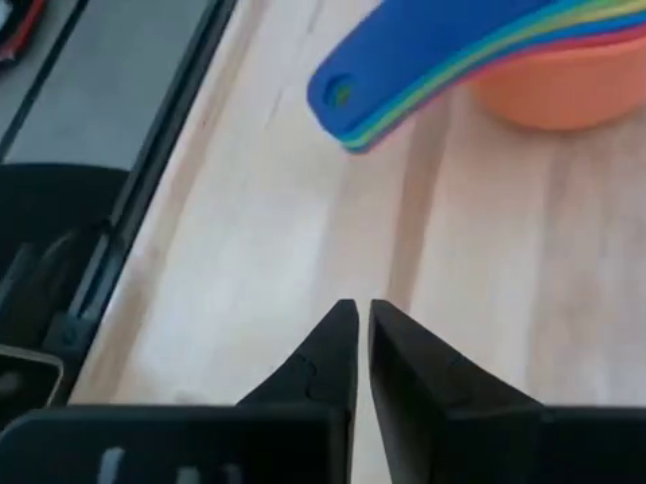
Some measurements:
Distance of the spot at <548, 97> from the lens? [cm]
14.9 centimetres
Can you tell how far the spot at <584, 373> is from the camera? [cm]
13.9 centimetres
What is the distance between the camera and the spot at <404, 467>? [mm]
72 millimetres
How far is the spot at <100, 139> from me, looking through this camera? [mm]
1308 millimetres
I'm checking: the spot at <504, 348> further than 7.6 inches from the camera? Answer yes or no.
no
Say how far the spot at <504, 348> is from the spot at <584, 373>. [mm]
25 millimetres
